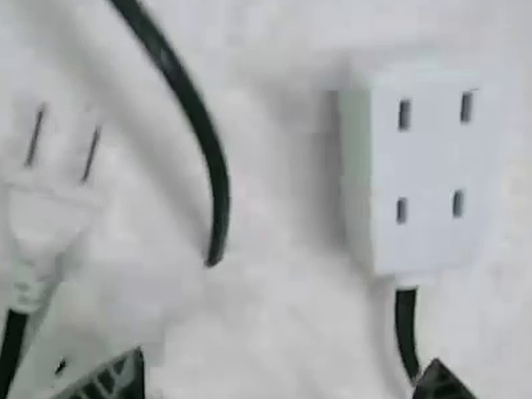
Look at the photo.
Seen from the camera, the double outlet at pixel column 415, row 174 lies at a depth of 5.0 inches.
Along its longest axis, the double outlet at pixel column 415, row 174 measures 1.9 inches.
